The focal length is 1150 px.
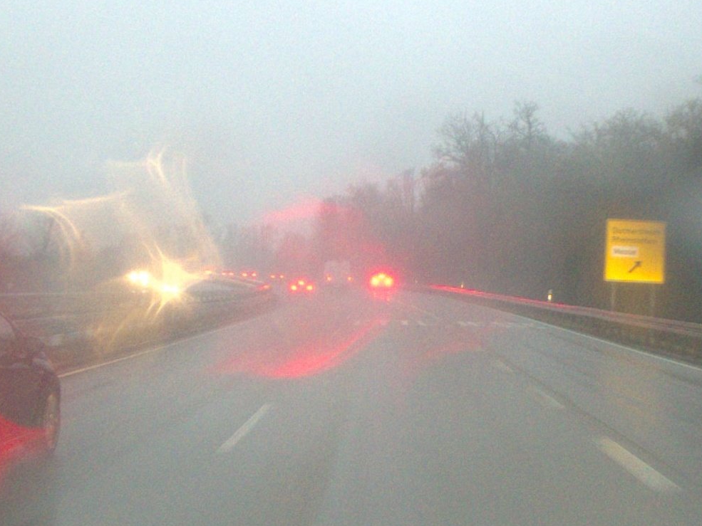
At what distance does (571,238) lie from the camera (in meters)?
43.5

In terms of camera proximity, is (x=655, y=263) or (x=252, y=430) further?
(x=655, y=263)

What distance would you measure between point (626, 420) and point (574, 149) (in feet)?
32.9

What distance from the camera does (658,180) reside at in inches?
1691

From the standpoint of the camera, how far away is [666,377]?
42.8m

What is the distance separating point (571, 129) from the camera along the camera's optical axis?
43440 mm

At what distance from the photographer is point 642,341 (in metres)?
43.0

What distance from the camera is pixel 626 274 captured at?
142 feet

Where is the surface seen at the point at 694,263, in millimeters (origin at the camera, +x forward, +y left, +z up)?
(42687, -12926, 16)

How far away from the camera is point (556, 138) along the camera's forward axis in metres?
43.5

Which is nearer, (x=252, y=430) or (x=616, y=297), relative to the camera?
(x=252, y=430)

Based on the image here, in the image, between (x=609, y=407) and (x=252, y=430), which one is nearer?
(x=252, y=430)

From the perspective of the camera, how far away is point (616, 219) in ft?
142

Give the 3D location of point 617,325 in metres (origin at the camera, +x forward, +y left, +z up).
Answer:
(43.16, -10.11, -2.26)

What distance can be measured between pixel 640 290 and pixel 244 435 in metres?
33.5

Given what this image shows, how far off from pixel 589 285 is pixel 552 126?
5.97 metres

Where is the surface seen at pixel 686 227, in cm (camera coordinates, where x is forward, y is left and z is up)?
(4281, -1265, 130)

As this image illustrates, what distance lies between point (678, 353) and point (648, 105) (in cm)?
898

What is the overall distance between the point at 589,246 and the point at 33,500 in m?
37.0

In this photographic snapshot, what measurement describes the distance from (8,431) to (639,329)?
36.8 m

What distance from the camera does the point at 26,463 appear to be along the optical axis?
7740 mm
